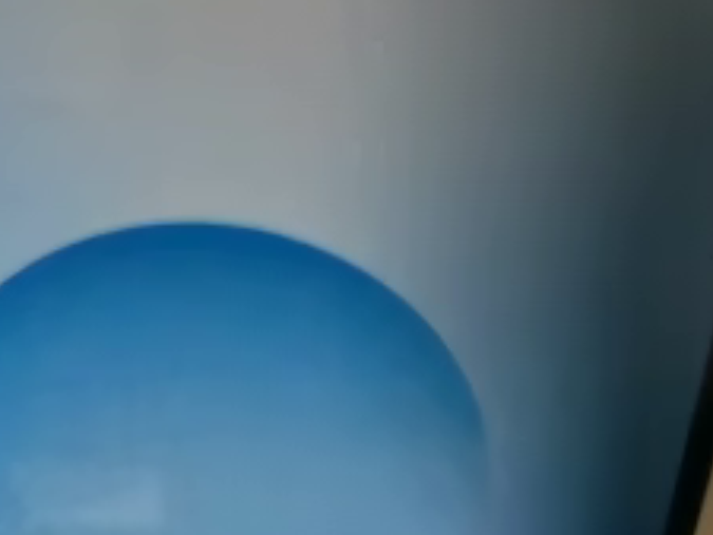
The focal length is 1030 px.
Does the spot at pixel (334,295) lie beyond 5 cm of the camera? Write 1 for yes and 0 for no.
1
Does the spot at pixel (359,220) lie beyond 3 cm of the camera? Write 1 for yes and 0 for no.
1
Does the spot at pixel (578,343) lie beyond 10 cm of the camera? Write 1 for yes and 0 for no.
0
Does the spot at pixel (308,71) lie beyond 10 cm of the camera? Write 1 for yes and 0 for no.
0
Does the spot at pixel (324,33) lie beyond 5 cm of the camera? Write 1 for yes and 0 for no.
1
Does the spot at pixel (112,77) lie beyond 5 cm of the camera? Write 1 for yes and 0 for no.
1
